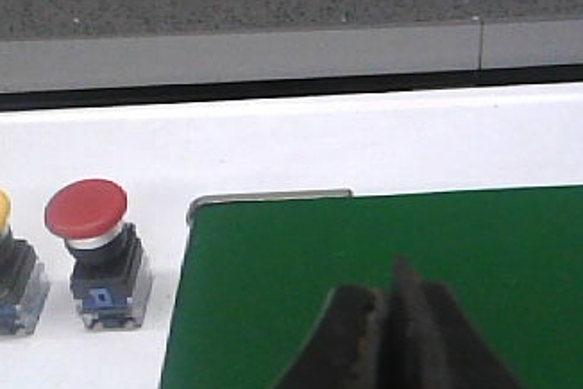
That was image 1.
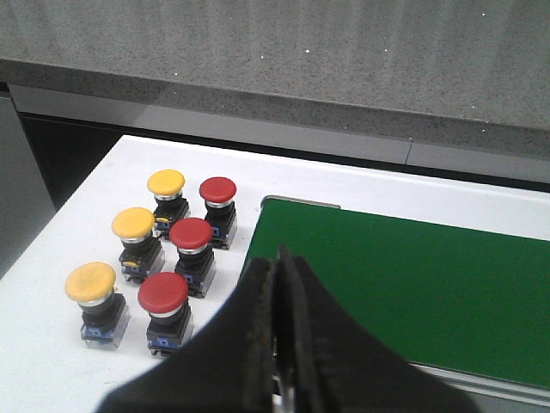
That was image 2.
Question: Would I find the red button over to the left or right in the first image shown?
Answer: left

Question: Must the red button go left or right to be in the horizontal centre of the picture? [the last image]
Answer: right

